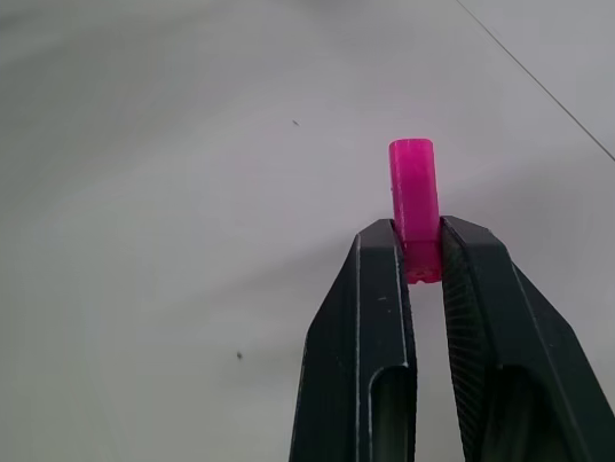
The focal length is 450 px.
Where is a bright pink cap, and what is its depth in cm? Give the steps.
Pixel: (410, 155)
Edges: (409, 139), (423, 281)
Size in pixels = √((423 - 409)² + (281 - 139)²) = 143 px
True size ≈ 3.1 cm
Distance = focal length × true size / size in pixels = 450 × 3.1 / 143 = 9.8 cm
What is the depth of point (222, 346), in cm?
18.0
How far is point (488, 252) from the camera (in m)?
0.074
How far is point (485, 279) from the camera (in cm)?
6.9
